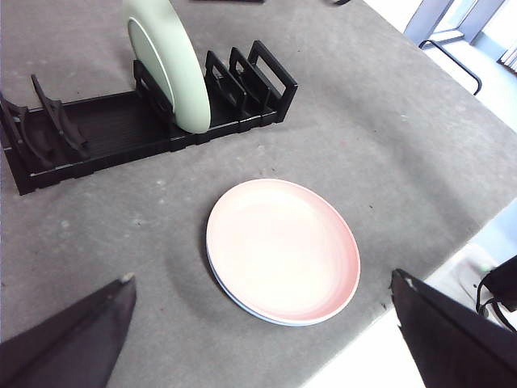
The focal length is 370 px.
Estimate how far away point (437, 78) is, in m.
0.895
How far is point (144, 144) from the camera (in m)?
0.498
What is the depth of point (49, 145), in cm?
46.3
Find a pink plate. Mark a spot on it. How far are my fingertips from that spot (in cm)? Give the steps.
Where the fingertips would meet: at (267, 282), depth ≈ 12.3 cm
Pink plate: at (283, 250), depth ≈ 48.6 cm
Ahead = object depth - fingertip depth = 48.6 - 12.3 = 36.3 cm
Right of the fingertips ≈ 2.3 cm
Down from the fingertips ≈ 4.4 cm
Straight-line distance = √(ahead² + right² + down²) = √(36.3² + 2.3² + 4.4²) = 36.6 cm
